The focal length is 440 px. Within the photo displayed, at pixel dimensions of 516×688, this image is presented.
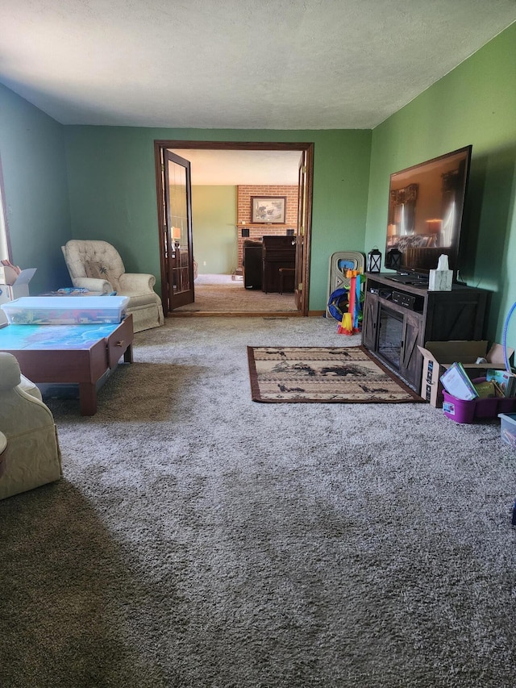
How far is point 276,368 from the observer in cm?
348

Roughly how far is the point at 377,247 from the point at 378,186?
72 cm

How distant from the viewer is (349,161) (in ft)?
18.1

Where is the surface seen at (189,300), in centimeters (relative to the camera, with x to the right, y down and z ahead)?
(-102, -65, 657)

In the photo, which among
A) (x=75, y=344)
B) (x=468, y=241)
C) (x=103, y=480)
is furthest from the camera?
(x=468, y=241)

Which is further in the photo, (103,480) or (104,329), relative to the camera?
(104,329)

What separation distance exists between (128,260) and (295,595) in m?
5.06

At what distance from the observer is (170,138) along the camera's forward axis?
17.6 feet

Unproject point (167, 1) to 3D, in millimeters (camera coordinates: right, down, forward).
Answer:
(-499, -1884, 2434)

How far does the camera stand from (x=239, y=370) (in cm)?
344

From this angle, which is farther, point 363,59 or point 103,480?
point 363,59

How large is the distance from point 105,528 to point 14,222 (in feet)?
11.6

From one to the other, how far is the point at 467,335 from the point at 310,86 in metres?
2.54

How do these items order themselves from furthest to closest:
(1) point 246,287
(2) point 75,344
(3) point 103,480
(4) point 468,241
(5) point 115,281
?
1. (1) point 246,287
2. (5) point 115,281
3. (4) point 468,241
4. (2) point 75,344
5. (3) point 103,480

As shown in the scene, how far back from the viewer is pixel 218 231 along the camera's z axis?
36.2 ft

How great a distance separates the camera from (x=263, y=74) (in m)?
3.55

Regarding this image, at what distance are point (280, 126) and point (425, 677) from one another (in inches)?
214

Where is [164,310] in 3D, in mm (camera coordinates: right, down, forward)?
(-1233, -434, 5809)

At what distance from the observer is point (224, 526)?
1587mm

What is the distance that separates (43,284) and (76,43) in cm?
248

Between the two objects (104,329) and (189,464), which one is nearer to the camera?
(189,464)

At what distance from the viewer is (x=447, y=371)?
2629mm

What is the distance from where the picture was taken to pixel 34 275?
14.6 feet
